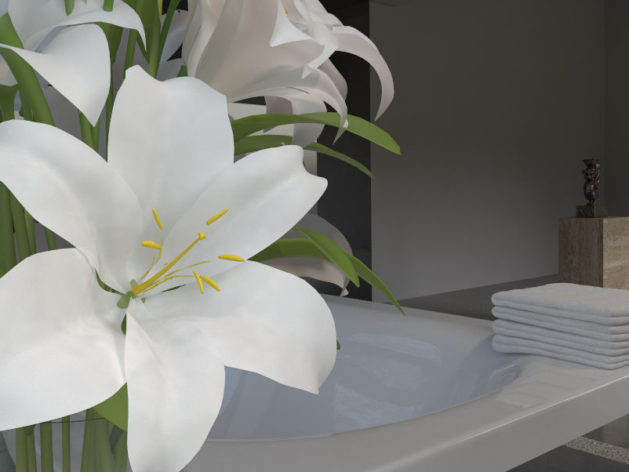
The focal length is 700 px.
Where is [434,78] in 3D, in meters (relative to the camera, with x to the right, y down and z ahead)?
(1.00, -1.32, 5.74)

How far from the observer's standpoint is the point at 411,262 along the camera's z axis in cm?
564

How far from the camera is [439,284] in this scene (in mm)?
5880

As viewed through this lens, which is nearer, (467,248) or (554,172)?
(467,248)

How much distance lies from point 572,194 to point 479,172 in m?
1.61

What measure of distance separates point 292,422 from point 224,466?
126 centimetres

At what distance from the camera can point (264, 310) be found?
0.38m

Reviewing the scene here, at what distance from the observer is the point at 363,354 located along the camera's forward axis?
2.11 meters

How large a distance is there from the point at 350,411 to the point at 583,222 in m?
2.65

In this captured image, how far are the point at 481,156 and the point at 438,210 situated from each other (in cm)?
76

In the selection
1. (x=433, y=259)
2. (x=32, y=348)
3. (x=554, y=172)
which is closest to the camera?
(x=32, y=348)

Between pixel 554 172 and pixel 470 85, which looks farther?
pixel 554 172

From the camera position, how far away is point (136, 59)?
60 centimetres

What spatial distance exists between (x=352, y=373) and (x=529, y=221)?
5048mm

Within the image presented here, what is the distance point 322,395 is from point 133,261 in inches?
72.3

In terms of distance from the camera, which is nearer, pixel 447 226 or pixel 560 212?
pixel 447 226

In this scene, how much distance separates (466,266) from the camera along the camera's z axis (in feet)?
20.0

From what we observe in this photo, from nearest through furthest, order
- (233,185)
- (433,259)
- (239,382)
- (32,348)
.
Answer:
(32,348), (233,185), (239,382), (433,259)

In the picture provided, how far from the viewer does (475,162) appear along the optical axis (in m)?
6.14

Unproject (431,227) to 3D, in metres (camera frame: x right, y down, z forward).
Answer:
(0.98, -0.07, 5.78)

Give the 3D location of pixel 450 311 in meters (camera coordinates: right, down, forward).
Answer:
(0.98, 0.54, 5.01)

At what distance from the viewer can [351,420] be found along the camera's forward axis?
2047 millimetres

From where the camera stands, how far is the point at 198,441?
1.03 ft
